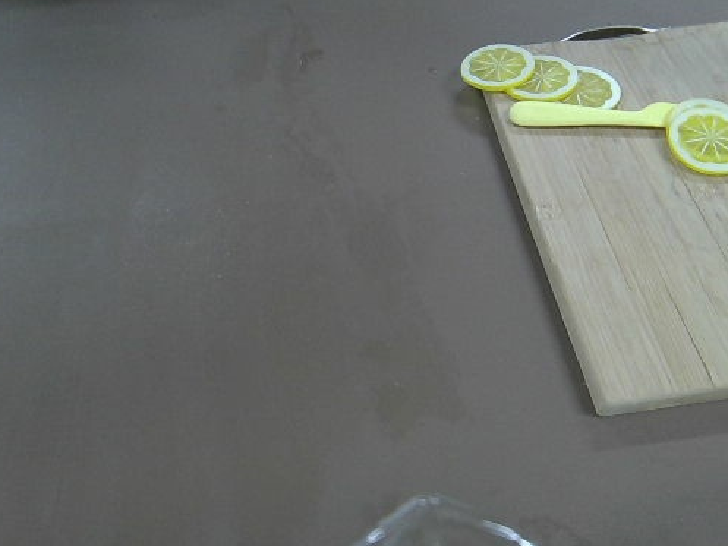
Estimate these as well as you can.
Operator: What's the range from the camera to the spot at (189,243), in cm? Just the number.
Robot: 47.9
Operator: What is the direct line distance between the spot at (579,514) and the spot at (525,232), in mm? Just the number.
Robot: 196
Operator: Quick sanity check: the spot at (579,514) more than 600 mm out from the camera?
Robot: No
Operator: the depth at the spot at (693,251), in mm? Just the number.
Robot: 430
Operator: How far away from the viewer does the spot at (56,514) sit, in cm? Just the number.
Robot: 36.6
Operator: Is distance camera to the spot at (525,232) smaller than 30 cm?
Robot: No
